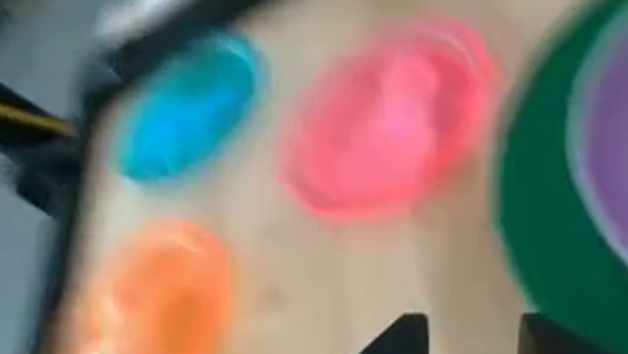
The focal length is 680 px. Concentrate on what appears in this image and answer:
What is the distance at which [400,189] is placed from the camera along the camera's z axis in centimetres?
40.7

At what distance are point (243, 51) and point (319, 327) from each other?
0.951 feet

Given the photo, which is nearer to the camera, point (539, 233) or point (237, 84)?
point (539, 233)

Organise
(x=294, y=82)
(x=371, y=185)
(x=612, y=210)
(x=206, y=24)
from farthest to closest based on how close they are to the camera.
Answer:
(x=206, y=24), (x=294, y=82), (x=371, y=185), (x=612, y=210)

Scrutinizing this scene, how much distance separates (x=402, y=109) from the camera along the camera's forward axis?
447mm

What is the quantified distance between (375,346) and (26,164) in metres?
0.681

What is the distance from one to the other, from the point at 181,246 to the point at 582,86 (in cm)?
32.6

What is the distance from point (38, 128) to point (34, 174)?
3.076 feet

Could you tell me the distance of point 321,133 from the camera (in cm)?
48.4

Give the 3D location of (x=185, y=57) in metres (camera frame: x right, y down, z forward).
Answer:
(-0.115, -0.109, 0.666)

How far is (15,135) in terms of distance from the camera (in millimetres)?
1574

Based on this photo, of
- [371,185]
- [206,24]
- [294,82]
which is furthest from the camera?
[206,24]

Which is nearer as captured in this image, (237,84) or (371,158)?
(371,158)

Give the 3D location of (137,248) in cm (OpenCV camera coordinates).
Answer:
(-13.2, 5.5, 54.0)

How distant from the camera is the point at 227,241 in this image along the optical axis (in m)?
0.484

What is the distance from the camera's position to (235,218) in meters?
0.491

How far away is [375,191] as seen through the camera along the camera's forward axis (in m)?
0.420

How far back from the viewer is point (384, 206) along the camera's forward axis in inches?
16.07

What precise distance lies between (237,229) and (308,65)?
0.475ft

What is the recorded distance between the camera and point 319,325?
0.390m

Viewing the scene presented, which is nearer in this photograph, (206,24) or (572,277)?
(572,277)

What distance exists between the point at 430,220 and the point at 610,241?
0.520 ft

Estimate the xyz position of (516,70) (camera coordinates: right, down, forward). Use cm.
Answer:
(12.3, -6.5, 40.4)
